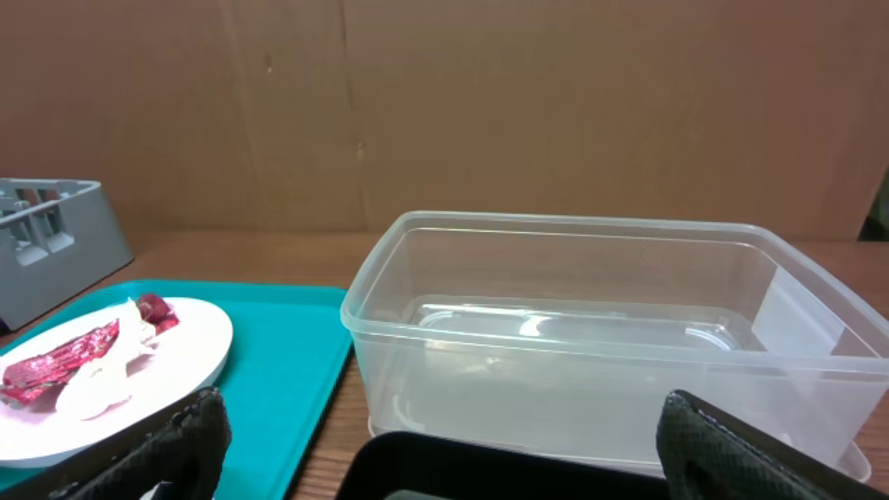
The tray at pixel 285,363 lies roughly 32.8 centimeters from the fingertips.
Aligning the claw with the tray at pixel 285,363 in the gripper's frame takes 13.6 centimeters left and 18.0 centimeters down.
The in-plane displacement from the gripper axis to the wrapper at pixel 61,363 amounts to 30.2 centimeters left and 15.8 centimeters down.
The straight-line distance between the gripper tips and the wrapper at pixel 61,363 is 40.0 centimeters.
